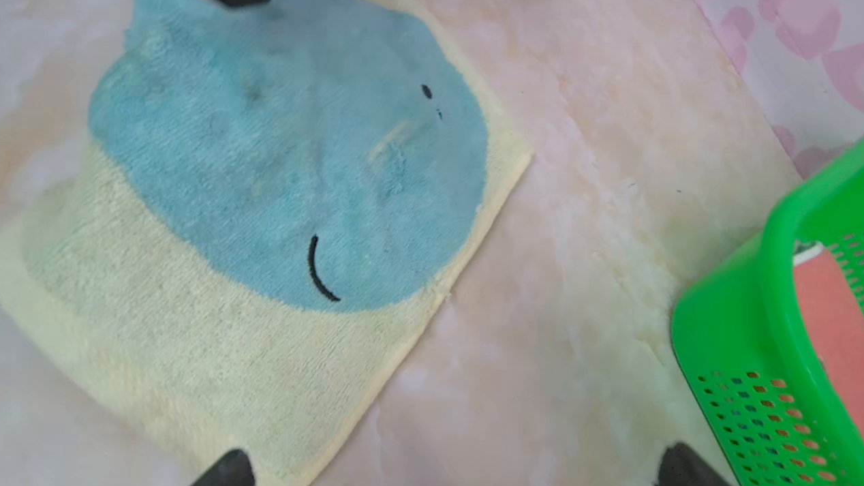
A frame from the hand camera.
the green basket near (725, 325) lateral side - Right.
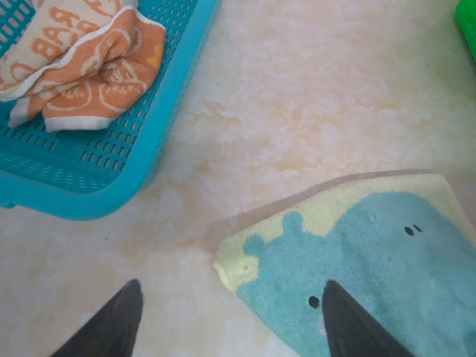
the crumpled orange-and-cream towel near (76, 56) lateral side - Left.
